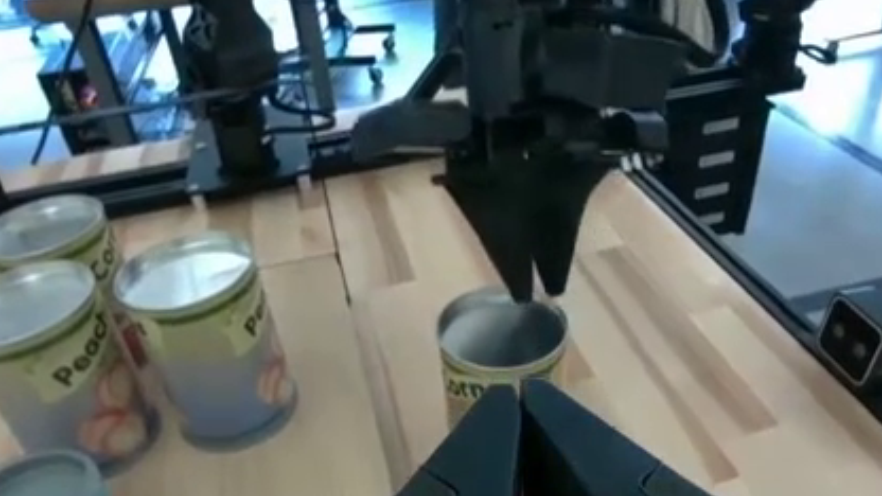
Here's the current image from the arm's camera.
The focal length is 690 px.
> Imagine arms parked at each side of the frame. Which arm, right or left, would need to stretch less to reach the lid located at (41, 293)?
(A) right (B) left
B
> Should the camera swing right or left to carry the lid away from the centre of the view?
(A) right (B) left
A
